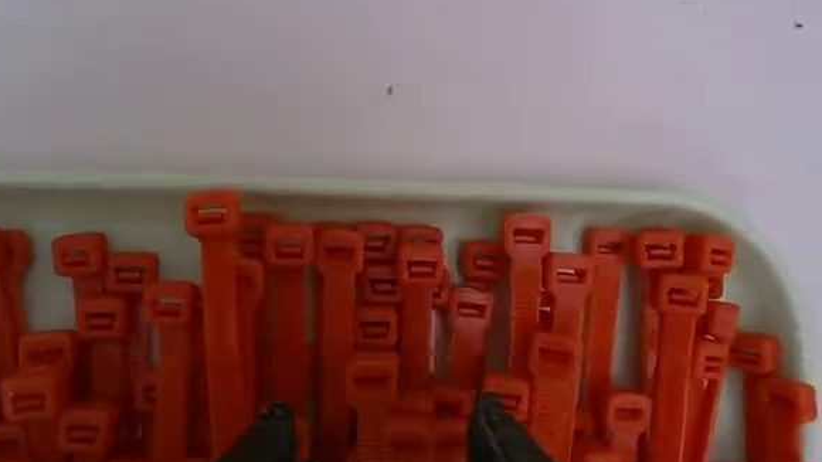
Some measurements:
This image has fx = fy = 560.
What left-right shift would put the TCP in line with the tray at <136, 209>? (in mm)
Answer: left by 50
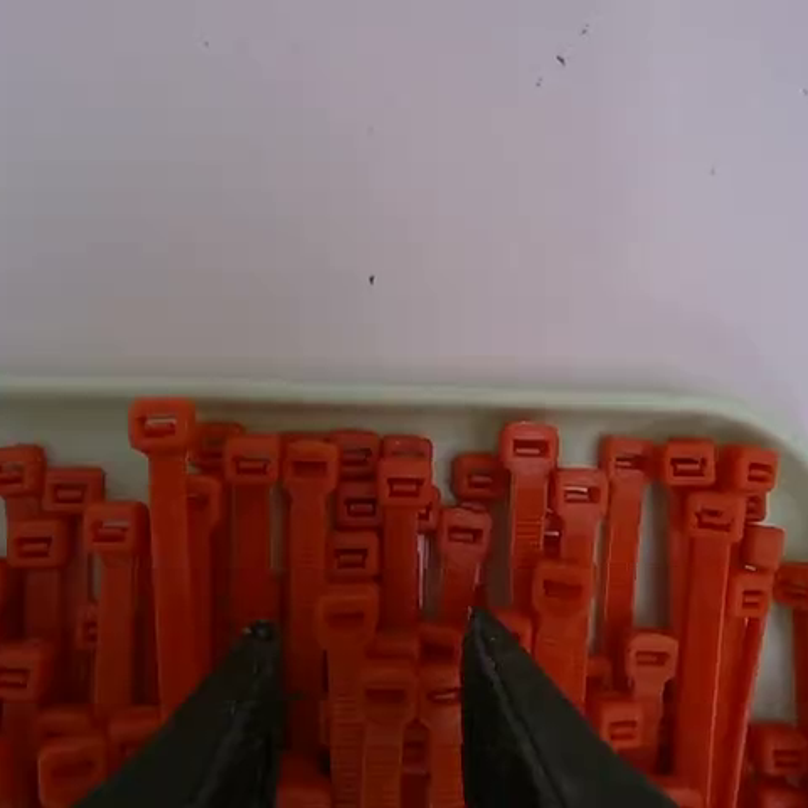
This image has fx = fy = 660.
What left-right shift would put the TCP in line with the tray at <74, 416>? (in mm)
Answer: left by 52
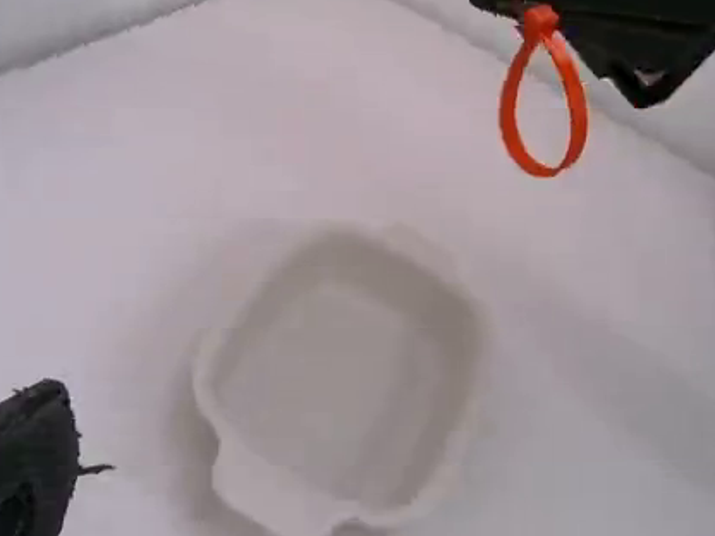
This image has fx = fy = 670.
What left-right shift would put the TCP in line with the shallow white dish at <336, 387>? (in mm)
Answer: left by 40
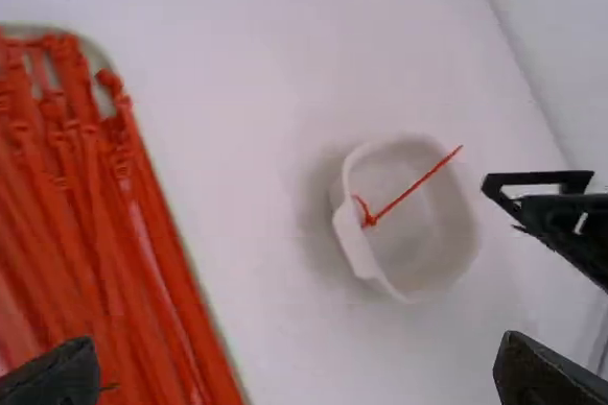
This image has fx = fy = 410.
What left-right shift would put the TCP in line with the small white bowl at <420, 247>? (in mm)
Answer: right by 129
